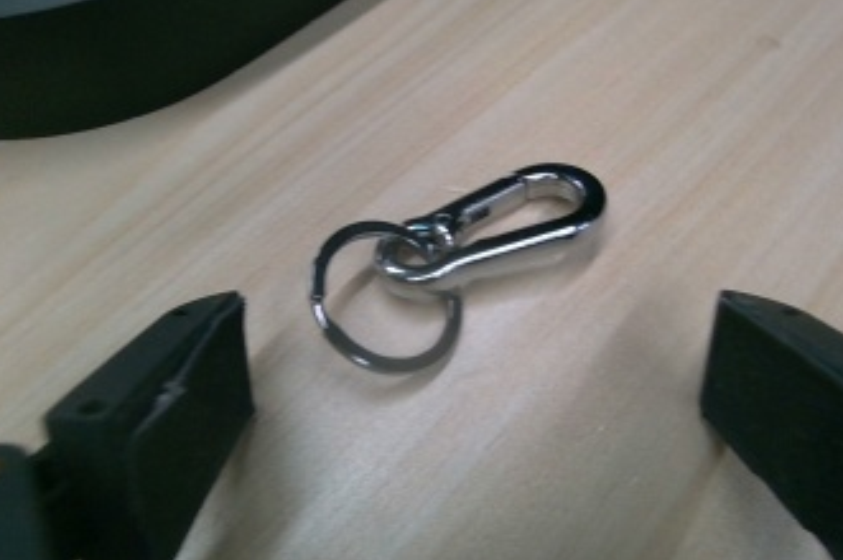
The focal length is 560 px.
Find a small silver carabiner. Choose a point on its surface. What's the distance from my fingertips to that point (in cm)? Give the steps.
Where the fingertips would meet: at (470, 322), depth ≈ 11.4 cm
Small silver carabiner: at (492, 255), depth ≈ 10.8 cm
Ahead = object depth - fingertip depth = 10.8 - 11.4 = -0.6 cm
Right of the fingertips ≈ 0.4 cm
Down from the fingertips ≈ -1.3 cm
Total distance = √(ahead² + right² + down²) = √((-0.6)² + 0.4² + (-1.3)²) = 1.5 cm
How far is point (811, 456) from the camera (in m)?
0.069
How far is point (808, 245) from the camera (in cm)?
11.9
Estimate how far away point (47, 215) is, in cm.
12.0
